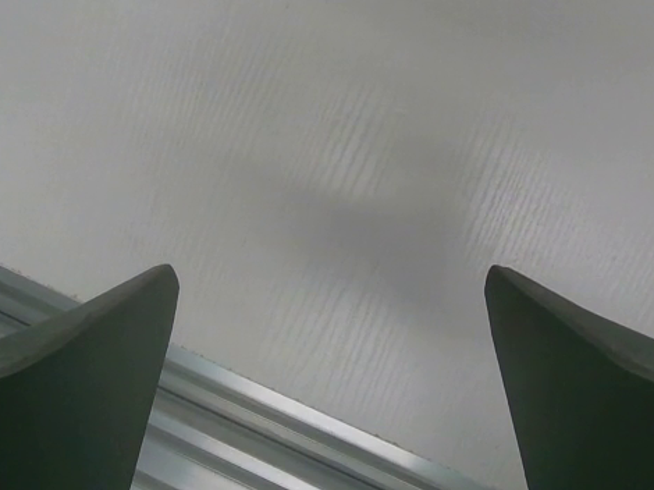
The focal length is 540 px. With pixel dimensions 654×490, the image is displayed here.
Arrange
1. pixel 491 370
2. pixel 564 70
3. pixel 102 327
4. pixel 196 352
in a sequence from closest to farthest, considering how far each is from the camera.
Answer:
1. pixel 102 327
2. pixel 564 70
3. pixel 491 370
4. pixel 196 352

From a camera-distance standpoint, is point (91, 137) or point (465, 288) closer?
point (465, 288)

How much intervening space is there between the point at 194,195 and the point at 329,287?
88mm

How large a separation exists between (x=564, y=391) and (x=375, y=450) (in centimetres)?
21.5

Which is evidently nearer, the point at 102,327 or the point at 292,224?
the point at 102,327

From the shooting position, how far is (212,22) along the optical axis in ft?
0.917

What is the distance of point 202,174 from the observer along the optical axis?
11.44 inches

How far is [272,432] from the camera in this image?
1.007 ft

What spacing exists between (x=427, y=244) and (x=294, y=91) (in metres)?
0.104

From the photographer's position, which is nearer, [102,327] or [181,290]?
[102,327]

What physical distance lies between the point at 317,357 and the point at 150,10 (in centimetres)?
20.5

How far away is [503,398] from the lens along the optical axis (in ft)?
0.926

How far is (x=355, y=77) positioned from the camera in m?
0.272

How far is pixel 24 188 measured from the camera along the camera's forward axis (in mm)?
308

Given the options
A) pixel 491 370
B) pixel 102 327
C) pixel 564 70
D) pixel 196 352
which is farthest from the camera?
pixel 196 352

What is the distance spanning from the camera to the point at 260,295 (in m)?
0.295

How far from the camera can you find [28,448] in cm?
8.2

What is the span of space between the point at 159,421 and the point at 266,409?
6.4 cm

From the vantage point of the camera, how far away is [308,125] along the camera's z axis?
0.914ft

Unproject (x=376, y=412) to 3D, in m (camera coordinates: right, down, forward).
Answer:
(0.026, 0.089, 0.294)

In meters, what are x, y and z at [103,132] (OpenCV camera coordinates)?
(-0.123, -0.062, 0.296)

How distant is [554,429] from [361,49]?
21.3 cm

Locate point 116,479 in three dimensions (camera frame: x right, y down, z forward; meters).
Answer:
(-0.044, 0.049, 0.115)
